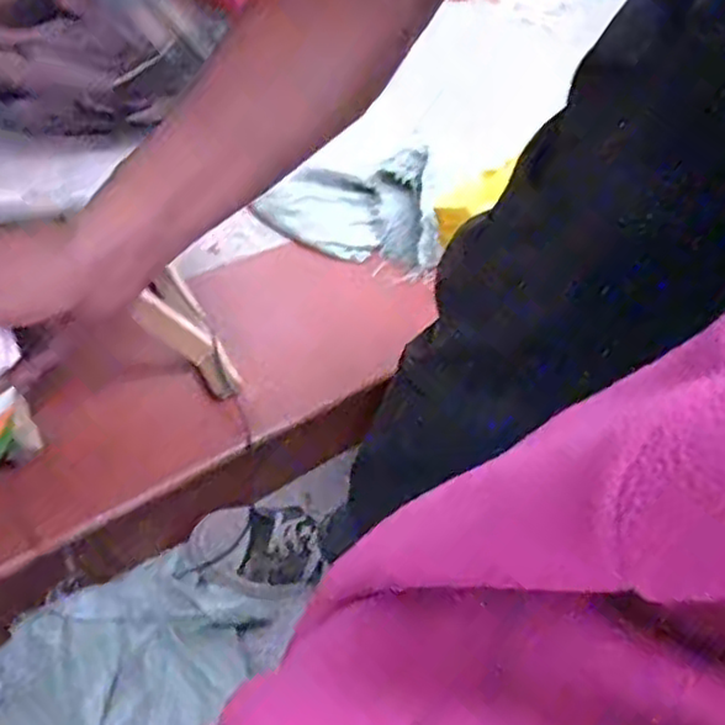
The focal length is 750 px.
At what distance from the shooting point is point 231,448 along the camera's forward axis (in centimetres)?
83.9

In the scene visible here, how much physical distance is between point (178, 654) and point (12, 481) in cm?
23.7

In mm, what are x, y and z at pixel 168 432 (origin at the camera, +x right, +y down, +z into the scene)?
(-211, 76, 815)

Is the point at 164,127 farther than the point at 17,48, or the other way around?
the point at 17,48

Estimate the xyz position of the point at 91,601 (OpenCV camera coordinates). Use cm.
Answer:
(-25.7, 22.7, 71.4)

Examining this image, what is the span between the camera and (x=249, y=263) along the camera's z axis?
1.087 m

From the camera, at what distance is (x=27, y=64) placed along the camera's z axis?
53.5 cm

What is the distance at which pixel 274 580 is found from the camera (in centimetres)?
79.6

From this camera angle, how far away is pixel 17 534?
71.6 cm

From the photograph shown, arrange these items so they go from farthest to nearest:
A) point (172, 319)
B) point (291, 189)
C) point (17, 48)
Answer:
point (291, 189) → point (172, 319) → point (17, 48)

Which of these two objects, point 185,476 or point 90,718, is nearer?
point 90,718

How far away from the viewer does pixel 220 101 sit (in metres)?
0.421

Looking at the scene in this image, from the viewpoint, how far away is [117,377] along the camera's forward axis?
79.2cm

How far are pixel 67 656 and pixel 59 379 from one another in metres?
0.266

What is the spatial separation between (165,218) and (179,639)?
0.393 m

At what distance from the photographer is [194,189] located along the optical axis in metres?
0.446

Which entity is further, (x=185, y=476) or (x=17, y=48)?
(x=185, y=476)

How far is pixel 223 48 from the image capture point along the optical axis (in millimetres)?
404

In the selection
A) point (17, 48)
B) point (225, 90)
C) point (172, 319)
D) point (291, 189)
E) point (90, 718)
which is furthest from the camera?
point (291, 189)

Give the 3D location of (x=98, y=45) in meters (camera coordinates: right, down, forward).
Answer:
(-0.191, -0.229, 0.543)

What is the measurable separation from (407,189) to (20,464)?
0.644m

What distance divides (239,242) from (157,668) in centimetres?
60.5

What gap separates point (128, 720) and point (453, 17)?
3.535ft
